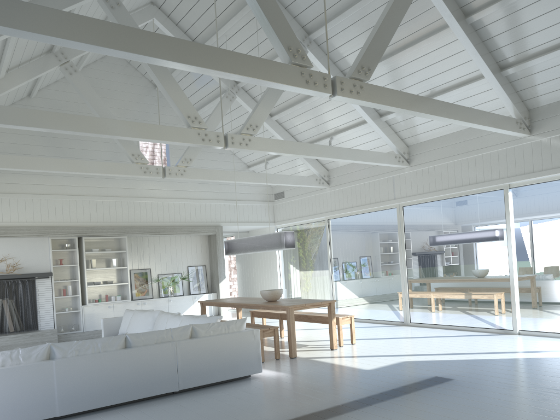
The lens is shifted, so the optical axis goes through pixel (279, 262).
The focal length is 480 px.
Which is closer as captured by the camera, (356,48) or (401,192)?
(356,48)

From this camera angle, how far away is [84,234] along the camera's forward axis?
1007cm

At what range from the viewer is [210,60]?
4199mm

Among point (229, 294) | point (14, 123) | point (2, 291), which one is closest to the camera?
point (14, 123)

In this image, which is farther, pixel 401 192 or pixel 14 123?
pixel 401 192

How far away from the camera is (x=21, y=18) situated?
335 cm

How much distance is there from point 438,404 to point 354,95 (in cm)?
326

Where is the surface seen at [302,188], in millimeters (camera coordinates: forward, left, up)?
(11941, -562, 1832)

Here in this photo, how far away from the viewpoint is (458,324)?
8587mm

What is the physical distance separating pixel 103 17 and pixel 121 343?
19.2 feet

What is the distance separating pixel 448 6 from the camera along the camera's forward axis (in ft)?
20.5

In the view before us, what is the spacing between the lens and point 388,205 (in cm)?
974

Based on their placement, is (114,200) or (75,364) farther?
(114,200)

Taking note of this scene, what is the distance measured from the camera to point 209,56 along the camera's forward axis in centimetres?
419

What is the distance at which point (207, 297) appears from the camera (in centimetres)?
1182

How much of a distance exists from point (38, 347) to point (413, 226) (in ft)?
22.7

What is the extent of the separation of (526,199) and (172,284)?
24.6 ft

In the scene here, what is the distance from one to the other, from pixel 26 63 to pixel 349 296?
7523 millimetres

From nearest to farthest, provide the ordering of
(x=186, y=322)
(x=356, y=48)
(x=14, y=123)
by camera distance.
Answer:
(x=14, y=123), (x=186, y=322), (x=356, y=48)

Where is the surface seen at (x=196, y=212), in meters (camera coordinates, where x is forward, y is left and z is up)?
(11.68, 2.02, 1.22)

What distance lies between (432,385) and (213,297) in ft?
25.1

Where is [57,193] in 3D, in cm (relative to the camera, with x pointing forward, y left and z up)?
(987, 456, 141)

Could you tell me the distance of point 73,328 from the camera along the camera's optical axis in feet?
33.2
